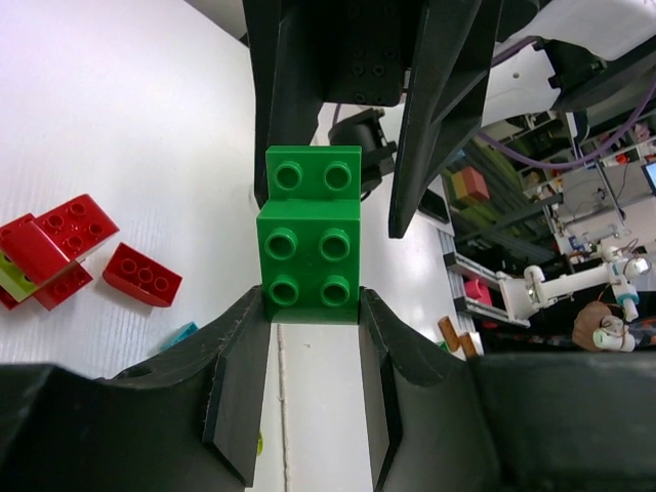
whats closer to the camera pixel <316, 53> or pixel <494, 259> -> Pixel <316, 53>
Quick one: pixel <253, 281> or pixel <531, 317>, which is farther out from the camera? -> Pixel <531, 317>
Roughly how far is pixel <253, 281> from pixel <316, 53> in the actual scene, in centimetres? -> 33.0 centimeters
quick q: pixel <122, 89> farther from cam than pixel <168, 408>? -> Yes
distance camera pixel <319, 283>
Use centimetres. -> 13.1 centimeters
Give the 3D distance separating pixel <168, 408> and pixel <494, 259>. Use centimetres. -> 329.1 centimeters
